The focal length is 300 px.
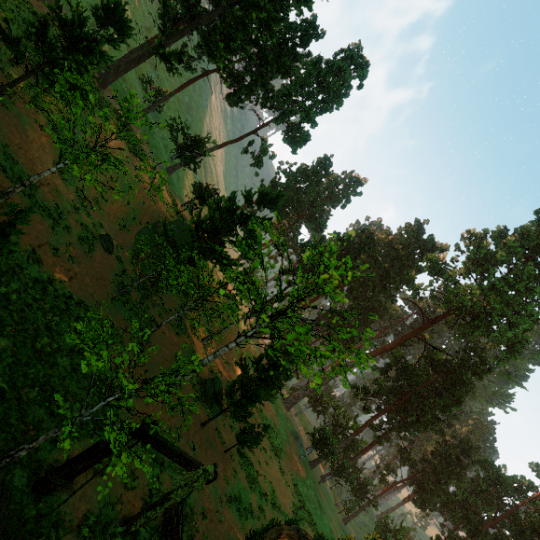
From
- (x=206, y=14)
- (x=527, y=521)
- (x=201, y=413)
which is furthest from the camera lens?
(x=527, y=521)

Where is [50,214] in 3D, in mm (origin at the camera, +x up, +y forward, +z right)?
(3033, 16299, -12117)

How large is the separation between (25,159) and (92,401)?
14210mm

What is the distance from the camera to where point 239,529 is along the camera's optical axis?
17.1m

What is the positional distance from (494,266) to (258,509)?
1799 inches

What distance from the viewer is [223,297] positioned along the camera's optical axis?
38998 millimetres

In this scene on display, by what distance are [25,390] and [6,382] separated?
61 cm

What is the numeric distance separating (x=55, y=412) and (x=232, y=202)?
18.6 metres

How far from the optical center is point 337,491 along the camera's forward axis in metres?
56.3

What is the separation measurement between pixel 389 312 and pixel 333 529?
112 feet

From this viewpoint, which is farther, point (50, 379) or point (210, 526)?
point (210, 526)

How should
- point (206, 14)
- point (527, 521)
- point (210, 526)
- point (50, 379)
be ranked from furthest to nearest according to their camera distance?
point (527, 521) > point (206, 14) > point (210, 526) > point (50, 379)

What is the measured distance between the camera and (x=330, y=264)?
59.7ft

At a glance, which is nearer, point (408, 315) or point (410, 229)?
point (410, 229)

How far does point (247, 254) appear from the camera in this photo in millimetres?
19639

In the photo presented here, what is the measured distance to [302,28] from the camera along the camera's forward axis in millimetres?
34952

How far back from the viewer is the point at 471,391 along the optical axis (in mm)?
50594

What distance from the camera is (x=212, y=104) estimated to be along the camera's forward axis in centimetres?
8006

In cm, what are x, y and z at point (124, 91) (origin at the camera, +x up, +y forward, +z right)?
(2179, 3662, -1784)

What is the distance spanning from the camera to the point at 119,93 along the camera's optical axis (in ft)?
114

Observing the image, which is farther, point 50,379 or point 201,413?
point 201,413

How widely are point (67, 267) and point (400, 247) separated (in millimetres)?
49942

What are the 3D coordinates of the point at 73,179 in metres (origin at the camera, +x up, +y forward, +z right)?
(6.53, 21.42, -14.24)
